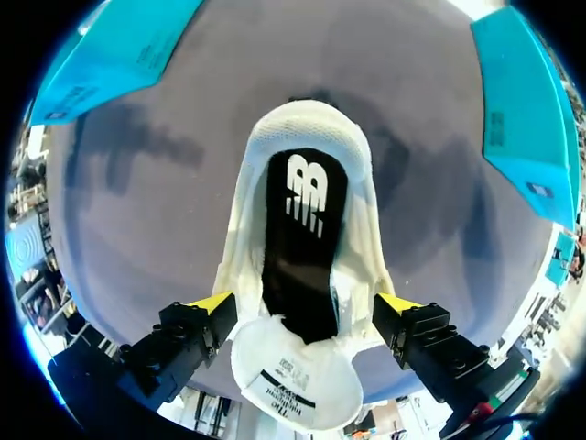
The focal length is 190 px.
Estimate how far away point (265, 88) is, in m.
0.143
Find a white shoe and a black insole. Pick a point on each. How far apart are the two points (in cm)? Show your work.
White shoe: pixel (304, 269), depth ~ 15.0 cm
Black insole: pixel (306, 179), depth ~ 13.1 cm
Offset across the image ~ 6.7 cm
Depth offset = 15.0 - 13.1 = 1.9 cm
Distance = sqrt(offset across the image**2 + depth offset**2) = sqrt(6.7**2 + 1.9**2) = 7.0 cm
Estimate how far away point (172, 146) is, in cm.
15.4
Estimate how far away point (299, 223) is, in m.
0.142
